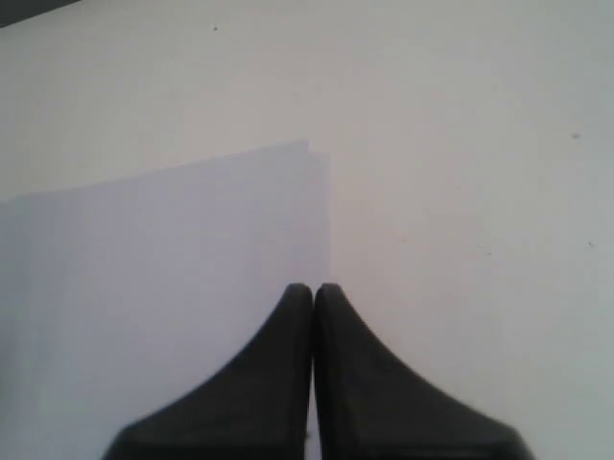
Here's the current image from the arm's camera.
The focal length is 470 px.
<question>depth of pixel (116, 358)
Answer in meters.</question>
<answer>0.332 m.</answer>
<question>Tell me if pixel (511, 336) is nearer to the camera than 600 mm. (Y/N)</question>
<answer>Y.</answer>
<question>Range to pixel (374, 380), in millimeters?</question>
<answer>72 mm.</answer>
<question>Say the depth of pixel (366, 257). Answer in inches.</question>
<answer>11.4 in.</answer>
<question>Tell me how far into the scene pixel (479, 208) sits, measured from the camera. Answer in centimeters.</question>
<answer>27.6 cm.</answer>
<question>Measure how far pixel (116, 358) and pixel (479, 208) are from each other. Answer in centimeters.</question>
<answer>26.1 cm.</answer>
